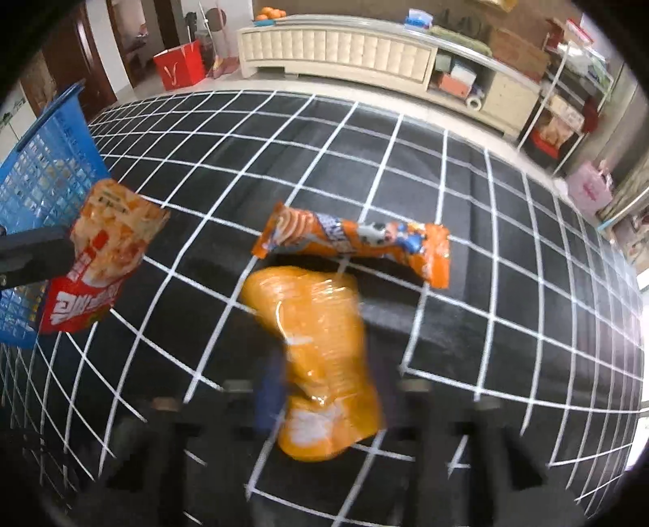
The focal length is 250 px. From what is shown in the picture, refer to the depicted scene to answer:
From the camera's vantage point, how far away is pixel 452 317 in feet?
0.432

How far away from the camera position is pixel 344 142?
7.66 inches

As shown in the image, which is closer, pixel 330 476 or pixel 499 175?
pixel 330 476

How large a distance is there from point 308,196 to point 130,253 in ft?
0.392

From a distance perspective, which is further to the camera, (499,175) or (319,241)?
(499,175)

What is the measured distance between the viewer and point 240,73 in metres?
1.243

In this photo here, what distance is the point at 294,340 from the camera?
0.104 metres

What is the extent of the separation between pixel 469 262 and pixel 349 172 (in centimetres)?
11.0

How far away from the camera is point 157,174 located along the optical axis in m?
0.182

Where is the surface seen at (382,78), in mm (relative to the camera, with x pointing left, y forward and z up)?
(-305, 991, 1059)

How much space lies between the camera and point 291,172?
0.581ft

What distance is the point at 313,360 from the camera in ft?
0.330

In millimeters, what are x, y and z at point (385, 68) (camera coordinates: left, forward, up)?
(-313, 940, 1090)

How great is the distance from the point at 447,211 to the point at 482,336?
9.3 centimetres

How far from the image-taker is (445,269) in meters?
0.122

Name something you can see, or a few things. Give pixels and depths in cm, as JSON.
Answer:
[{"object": "long orange snack packet", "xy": [357, 239], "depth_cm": 12.1}, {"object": "yellow-orange snack packet", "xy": [321, 337], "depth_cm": 10.6}]

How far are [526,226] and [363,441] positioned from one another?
21.3 cm

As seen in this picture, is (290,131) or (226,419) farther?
(290,131)
